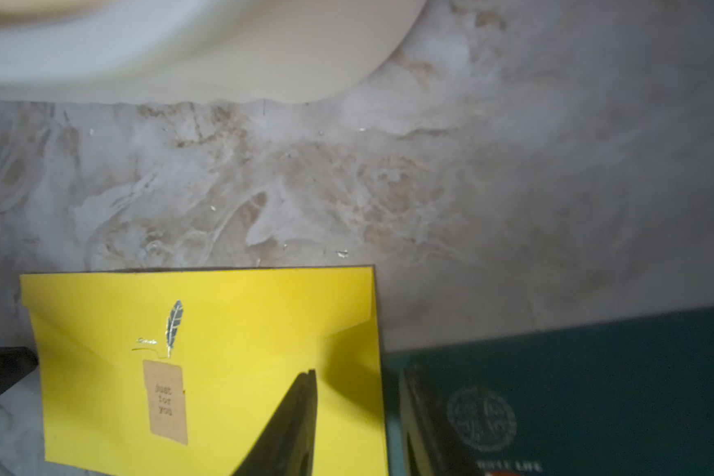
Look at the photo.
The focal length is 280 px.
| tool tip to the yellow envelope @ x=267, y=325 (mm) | 42 |
